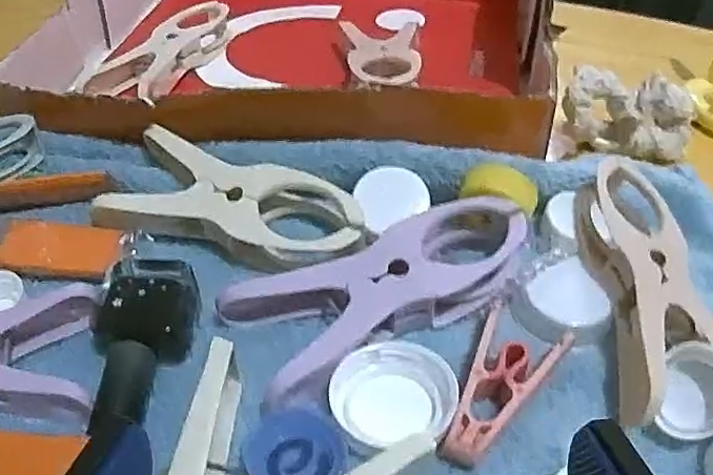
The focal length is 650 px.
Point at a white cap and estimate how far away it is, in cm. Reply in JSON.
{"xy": [393, 395], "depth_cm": 19.9}
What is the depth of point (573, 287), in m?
0.23
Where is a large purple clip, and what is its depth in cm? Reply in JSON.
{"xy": [393, 285], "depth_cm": 21.8}
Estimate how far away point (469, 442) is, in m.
0.18
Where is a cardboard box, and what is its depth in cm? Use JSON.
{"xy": [278, 117], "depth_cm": 26.5}
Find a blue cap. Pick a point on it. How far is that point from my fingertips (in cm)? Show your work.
Where the fingertips would meet: pixel (361, 434), depth ~ 12.9 cm
Blue cap: pixel (296, 450), depth ~ 19.5 cm
Forward = object depth - fingertip depth = 19.5 - 12.9 = 6.6 cm
Right of the fingertips ~ -2.0 cm
Down from the fingertips ~ 2.4 cm
Distance = sqrt(forward**2 + right**2 + down**2) = sqrt(6.6**2 + (-2.0)**2 + 2.4**2) = 7.3 cm
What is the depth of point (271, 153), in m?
0.27
